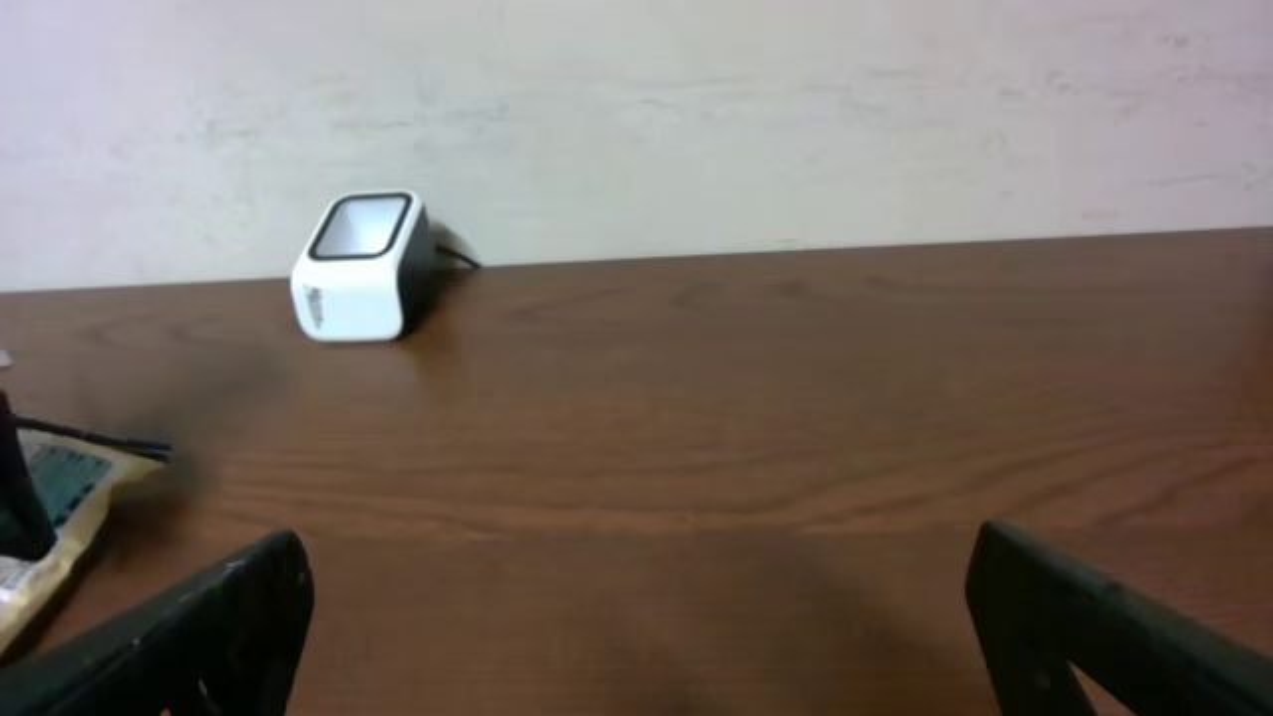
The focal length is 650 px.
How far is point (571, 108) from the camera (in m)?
0.537
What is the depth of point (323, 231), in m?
0.514
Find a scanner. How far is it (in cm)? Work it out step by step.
Location: (363, 267)
Edge pixels: (295, 266), (432, 266)
Span in pixels = 432 - 295 = 137 px
Actual span: about 10.5 cm
Depth = focal length * actual span / span in pixels = 650 * 10.5 / 137 = 49.8 cm
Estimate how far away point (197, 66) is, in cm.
53.9
